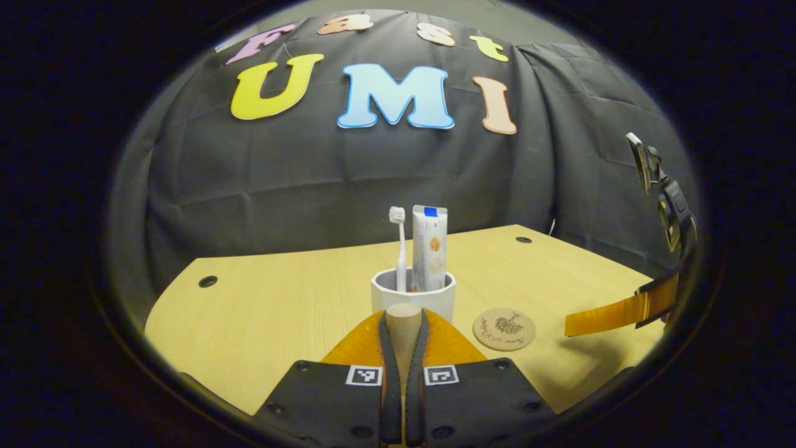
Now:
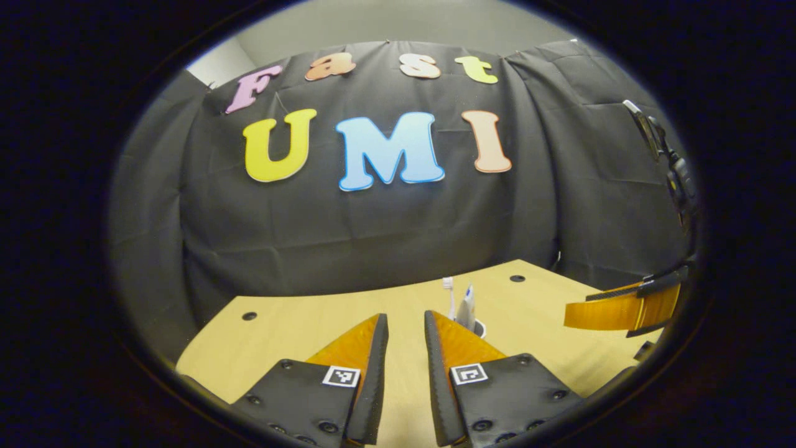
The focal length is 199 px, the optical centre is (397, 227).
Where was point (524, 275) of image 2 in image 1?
[529, 237]
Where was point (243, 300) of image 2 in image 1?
[203, 263]
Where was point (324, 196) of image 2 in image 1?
[317, 133]
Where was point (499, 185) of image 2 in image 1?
[504, 146]
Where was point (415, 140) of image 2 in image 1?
[426, 90]
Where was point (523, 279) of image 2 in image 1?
[530, 240]
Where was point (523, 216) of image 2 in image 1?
[523, 181]
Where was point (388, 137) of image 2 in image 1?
[398, 82]
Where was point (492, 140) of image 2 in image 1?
[500, 104]
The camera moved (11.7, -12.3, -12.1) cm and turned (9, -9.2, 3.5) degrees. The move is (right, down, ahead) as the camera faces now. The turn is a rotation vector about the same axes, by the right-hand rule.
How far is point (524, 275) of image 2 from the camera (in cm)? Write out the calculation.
Same point in image 1: (529, 237)
Lens distortion: too large to triangulate
Estimated depth ≈ 73.4 cm
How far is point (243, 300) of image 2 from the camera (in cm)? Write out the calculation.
Same point in image 1: (203, 263)
Lens distortion: too large to triangulate
Estimated depth ≈ 61.1 cm
